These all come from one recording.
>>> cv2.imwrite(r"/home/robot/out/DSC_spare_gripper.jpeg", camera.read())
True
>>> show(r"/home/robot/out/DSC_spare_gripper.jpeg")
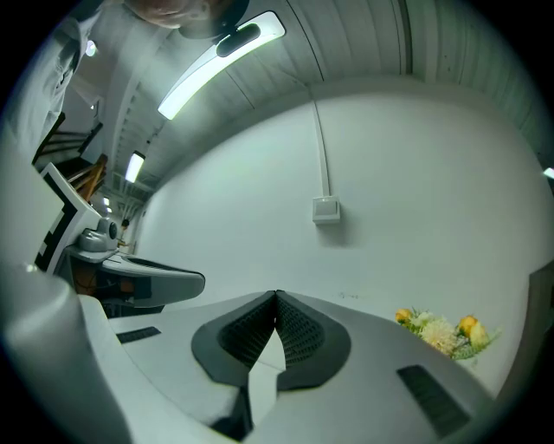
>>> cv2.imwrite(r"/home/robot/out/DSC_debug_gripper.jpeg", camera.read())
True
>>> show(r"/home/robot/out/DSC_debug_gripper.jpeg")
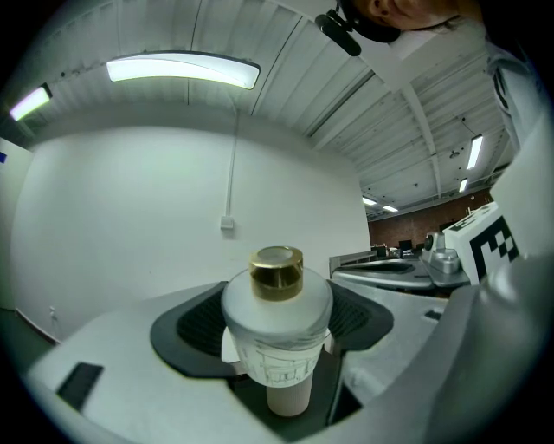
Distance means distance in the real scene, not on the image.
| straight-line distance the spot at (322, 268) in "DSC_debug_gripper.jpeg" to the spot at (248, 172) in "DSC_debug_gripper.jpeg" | 45 inches |
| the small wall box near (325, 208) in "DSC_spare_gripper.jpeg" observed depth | 16 inches |
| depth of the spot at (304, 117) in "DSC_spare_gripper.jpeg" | 27 inches |
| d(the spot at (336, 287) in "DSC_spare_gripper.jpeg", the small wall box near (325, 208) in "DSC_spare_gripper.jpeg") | 10 inches |
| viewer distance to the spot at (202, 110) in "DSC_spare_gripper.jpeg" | 41 inches |
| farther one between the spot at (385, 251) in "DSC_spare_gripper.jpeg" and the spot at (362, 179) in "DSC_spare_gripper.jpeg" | The spot at (362, 179) in "DSC_spare_gripper.jpeg" |
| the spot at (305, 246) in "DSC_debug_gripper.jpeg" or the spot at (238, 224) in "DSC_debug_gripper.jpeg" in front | The spot at (238, 224) in "DSC_debug_gripper.jpeg" |
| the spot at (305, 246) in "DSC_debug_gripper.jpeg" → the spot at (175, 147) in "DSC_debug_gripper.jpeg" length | 56 inches |
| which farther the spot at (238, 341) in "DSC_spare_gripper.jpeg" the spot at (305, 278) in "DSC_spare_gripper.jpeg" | The spot at (305, 278) in "DSC_spare_gripper.jpeg" |
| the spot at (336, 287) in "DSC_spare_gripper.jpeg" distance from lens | 14 inches |
